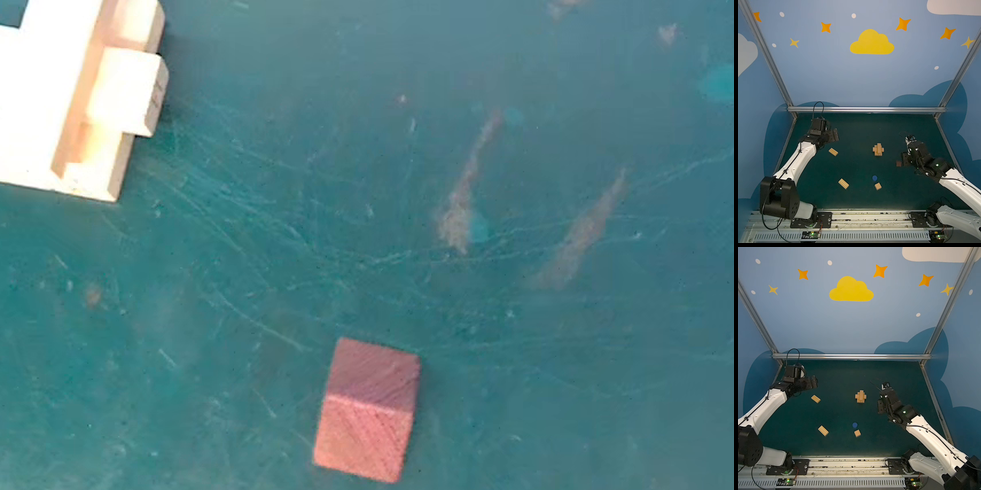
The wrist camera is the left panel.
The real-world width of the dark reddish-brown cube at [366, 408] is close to 3 cm.
